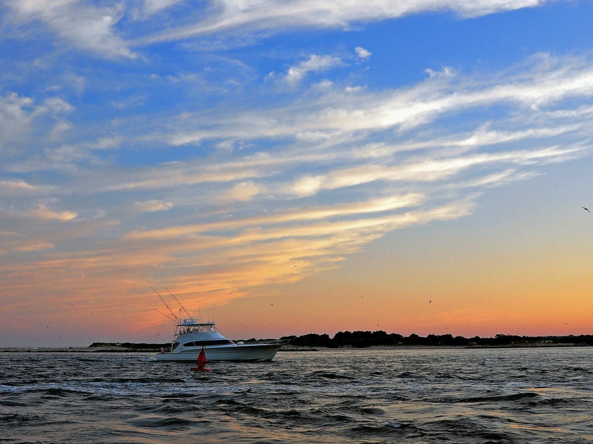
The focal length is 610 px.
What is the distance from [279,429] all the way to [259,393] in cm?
960

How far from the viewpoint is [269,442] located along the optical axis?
1281 centimetres

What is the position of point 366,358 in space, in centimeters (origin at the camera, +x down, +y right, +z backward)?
(1652, 847, -7381)

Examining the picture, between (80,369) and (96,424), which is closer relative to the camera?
(96,424)

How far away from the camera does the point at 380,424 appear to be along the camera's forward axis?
49.8ft

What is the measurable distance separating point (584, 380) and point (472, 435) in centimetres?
1870

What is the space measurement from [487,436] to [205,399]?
38.8 feet

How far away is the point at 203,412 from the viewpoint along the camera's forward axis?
1815 cm

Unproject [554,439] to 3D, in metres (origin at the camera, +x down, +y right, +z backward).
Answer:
(4.53, 5.35, -12.76)

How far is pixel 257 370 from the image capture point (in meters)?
43.0

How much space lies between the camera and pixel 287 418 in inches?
653

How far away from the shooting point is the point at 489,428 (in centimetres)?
1409

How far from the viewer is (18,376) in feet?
119

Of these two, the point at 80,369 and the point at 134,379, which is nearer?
the point at 134,379

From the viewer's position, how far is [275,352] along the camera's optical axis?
2200 inches

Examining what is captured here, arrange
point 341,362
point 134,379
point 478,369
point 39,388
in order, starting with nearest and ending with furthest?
1. point 39,388
2. point 134,379
3. point 478,369
4. point 341,362

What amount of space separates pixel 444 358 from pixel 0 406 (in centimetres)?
5789

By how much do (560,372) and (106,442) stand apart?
31332 millimetres

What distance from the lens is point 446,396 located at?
2235 cm

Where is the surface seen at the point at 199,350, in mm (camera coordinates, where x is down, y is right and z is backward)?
(11435, -8576, -53853)

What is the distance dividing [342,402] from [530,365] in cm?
3153

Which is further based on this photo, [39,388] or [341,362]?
[341,362]

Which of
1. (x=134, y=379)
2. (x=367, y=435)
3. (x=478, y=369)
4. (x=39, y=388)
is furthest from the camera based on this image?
(x=478, y=369)
